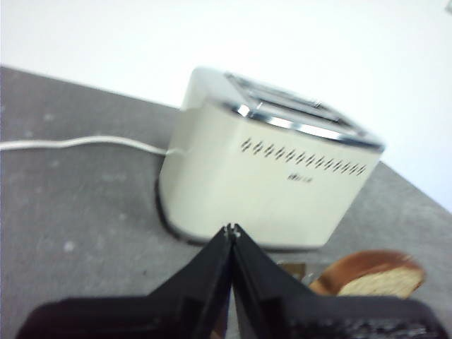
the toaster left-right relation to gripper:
right
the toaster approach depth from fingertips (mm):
211
